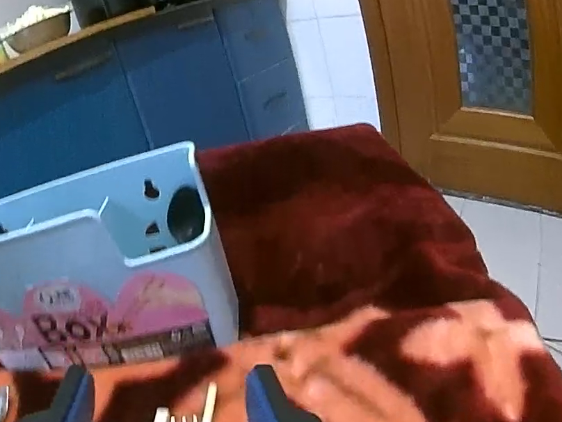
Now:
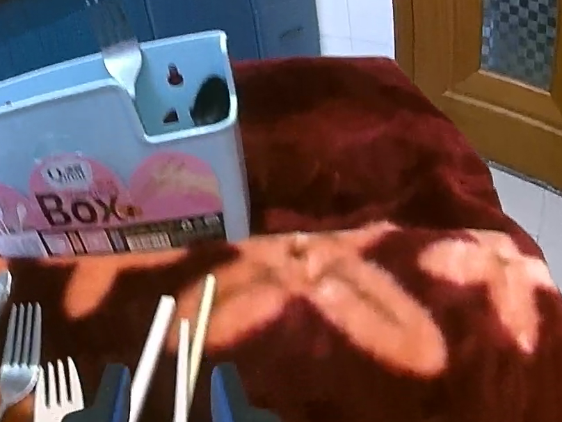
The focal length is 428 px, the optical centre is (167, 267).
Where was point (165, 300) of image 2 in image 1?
[160, 412]
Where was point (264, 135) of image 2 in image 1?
[247, 230]
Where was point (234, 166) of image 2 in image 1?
[214, 276]
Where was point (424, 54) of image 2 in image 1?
[406, 102]
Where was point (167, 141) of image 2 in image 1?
[147, 262]
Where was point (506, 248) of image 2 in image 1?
[489, 318]
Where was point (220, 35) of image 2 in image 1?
[189, 146]
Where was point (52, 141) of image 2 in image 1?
[40, 269]
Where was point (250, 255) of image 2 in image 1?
[237, 361]
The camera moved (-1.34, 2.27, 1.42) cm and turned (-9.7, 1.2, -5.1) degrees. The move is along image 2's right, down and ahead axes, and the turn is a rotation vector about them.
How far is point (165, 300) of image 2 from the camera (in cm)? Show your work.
Match in image 1: (160, 412)
Lens distortion: too large to triangulate
Depth ≈ 21.9 cm
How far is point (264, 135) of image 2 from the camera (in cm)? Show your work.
Match in image 1: (247, 230)
Lens distortion: too large to triangulate
Depth ≈ 33.0 cm
